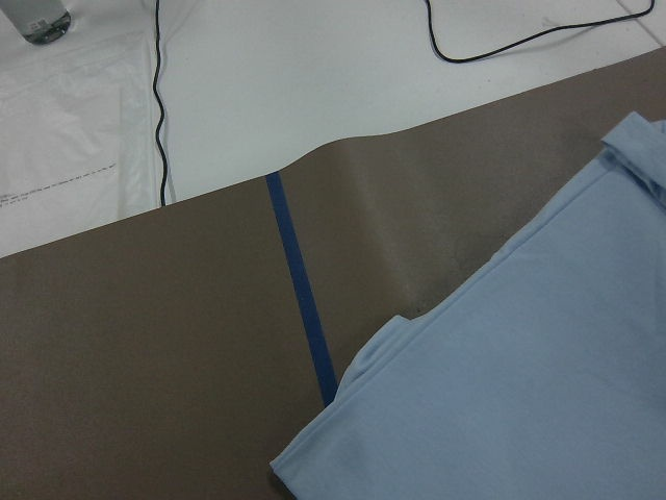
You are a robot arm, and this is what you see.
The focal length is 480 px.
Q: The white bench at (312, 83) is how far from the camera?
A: approx. 54.3 cm
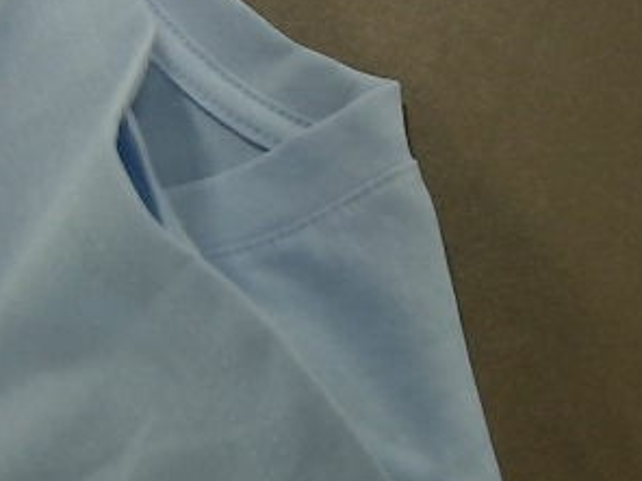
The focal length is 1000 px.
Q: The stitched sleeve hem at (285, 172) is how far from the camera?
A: approx. 21.0 cm
